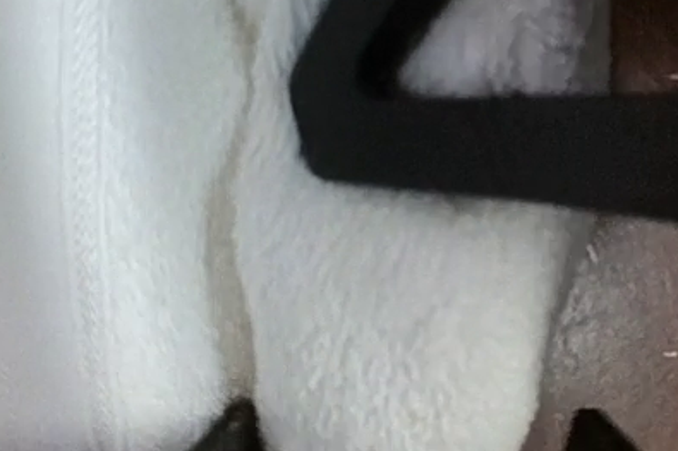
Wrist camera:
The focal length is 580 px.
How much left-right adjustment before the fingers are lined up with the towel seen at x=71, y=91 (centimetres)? 5.6 cm left.
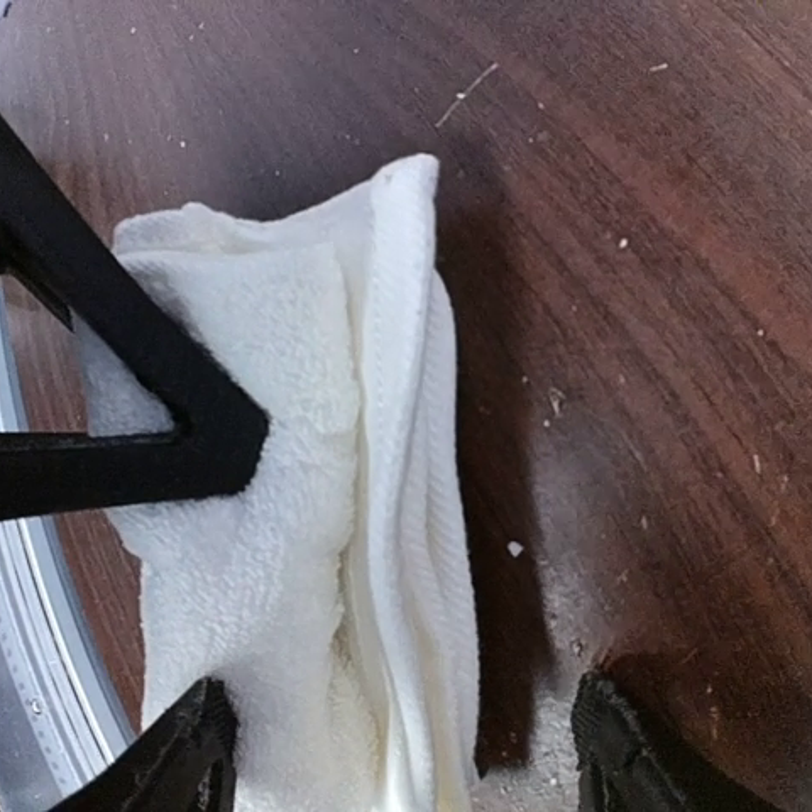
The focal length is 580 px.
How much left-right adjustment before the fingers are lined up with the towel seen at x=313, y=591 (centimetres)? 1.6 cm left.
